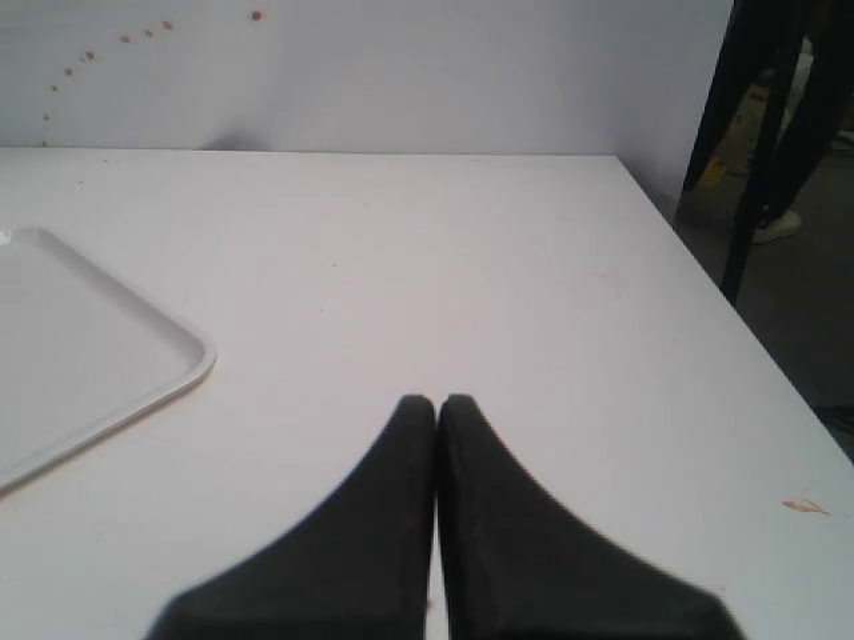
**Question:** Must the end effector translate rightward to align with the white tray at (94, 354)?
[A] No
[B] Yes
**Answer:** A

**Question:** fingertips to the white tray at (94, 354), forward component along the gripper's pointing direction only?
[A] 2.3 in
[B] 6.5 in
[C] 11.1 in
[D] 3.9 in
**Answer:** C

